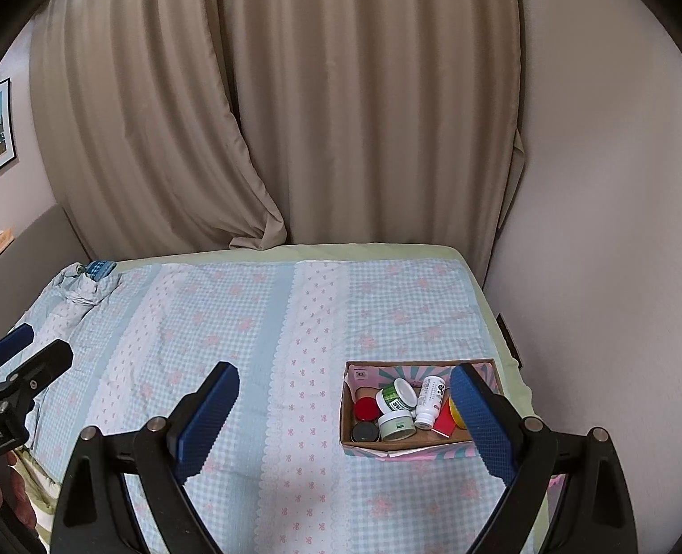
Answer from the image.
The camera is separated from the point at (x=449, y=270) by 84cm.
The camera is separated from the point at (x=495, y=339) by 64cm.
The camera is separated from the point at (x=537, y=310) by 71cm.
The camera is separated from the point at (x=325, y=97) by 75cm.
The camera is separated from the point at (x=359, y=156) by 86cm.
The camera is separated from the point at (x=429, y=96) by 74cm.
